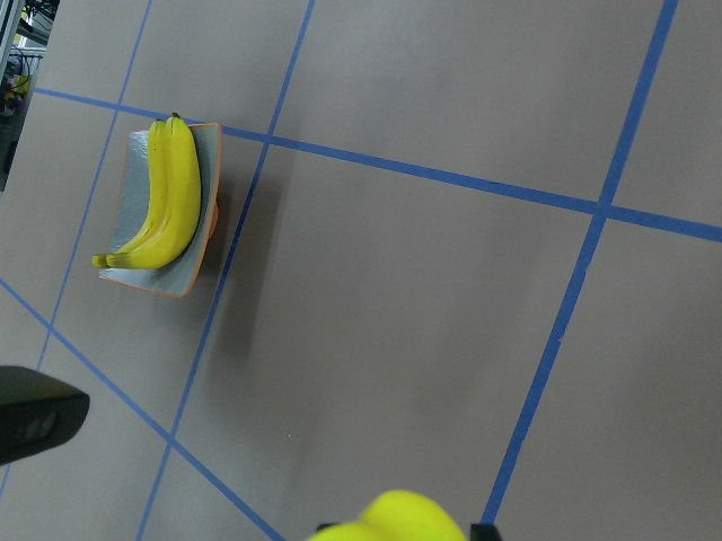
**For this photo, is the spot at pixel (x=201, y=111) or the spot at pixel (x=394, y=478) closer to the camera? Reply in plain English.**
Of the spot at pixel (x=201, y=111) and the spot at pixel (x=394, y=478), the lower depth value goes to the spot at pixel (x=394, y=478).

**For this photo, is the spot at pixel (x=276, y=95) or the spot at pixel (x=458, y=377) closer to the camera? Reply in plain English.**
Of the spot at pixel (x=276, y=95) and the spot at pixel (x=458, y=377), the lower depth value goes to the spot at pixel (x=458, y=377).

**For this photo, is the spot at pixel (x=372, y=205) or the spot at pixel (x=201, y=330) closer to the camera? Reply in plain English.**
Of the spot at pixel (x=372, y=205) and the spot at pixel (x=201, y=330), the lower depth value goes to the spot at pixel (x=372, y=205).

